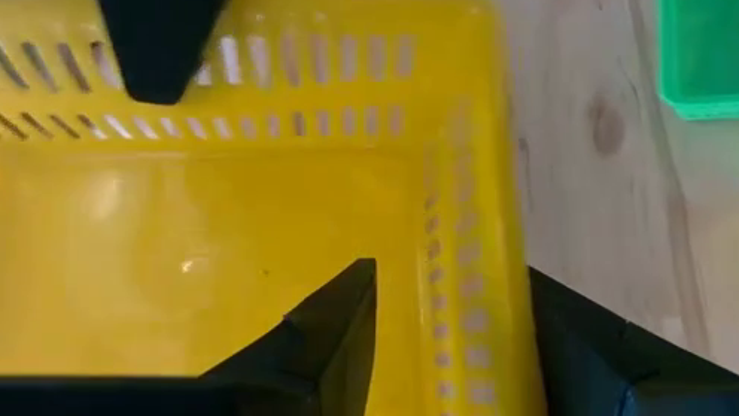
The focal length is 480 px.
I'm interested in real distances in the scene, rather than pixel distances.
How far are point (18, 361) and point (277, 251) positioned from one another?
0.087 metres

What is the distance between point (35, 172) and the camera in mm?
168

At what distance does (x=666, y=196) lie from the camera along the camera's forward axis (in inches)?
10.15

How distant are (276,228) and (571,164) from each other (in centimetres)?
19.8

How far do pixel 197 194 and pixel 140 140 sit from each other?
0.080 ft

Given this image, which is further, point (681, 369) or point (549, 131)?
point (549, 131)

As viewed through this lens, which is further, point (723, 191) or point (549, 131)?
point (549, 131)

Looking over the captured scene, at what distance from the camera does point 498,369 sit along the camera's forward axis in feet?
0.297

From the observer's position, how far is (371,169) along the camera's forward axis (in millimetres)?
162

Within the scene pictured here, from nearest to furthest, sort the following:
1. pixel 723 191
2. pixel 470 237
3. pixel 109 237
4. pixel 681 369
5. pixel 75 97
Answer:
pixel 681 369 < pixel 470 237 < pixel 75 97 < pixel 109 237 < pixel 723 191

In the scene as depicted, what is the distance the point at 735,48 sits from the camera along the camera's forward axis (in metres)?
0.251

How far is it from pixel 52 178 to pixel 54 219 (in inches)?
0.56

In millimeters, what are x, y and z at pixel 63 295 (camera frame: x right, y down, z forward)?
(-98, 28, 162)

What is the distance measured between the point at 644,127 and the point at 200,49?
0.252 m

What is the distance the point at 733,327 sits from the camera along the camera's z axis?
23.5cm

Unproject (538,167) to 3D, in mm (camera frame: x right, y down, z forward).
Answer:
(105, -25, 291)

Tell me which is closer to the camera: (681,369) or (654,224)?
(681,369)

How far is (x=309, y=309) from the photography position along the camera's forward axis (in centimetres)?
7.9

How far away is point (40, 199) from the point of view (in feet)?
0.547

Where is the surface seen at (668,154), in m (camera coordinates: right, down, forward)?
(0.170, -0.030, 0.261)

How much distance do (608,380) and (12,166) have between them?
0.188m

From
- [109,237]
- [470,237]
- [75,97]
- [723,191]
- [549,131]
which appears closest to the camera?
[470,237]

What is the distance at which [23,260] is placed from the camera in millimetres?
164
